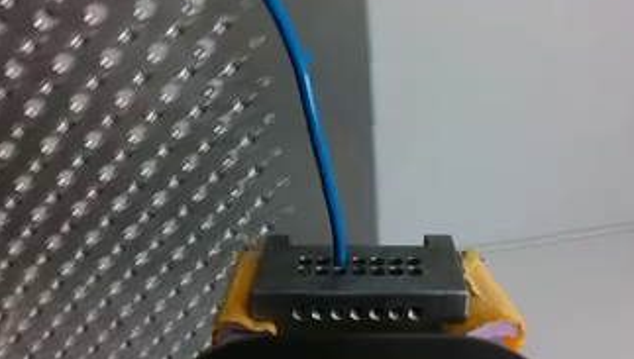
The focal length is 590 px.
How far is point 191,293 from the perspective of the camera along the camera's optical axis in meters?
0.36

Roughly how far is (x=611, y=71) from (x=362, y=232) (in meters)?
0.17

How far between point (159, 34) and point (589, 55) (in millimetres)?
217

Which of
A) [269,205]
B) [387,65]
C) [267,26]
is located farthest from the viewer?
[269,205]

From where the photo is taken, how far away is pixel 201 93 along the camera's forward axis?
27.8cm

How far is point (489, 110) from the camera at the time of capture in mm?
319

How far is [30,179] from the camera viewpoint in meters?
0.30

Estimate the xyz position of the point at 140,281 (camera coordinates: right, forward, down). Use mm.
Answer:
(-101, 346, 59)

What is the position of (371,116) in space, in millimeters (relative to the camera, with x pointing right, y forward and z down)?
(27, 293, -31)

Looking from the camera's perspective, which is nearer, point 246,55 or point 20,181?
point 246,55

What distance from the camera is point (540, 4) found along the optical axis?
279 millimetres

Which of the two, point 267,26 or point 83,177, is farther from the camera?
point 83,177

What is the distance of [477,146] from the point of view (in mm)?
336

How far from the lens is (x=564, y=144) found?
1.160 feet

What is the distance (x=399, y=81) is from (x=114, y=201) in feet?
0.52

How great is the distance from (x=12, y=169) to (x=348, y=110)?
0.538 feet

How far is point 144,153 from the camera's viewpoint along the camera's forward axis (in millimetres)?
295

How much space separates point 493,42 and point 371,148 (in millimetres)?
79

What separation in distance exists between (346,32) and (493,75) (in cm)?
8.7

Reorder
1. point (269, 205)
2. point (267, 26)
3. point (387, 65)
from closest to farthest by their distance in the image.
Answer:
point (267, 26)
point (387, 65)
point (269, 205)

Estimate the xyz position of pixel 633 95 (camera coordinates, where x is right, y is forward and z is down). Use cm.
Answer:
(18.4, 33.7, -4.9)

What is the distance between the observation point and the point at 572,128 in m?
0.35
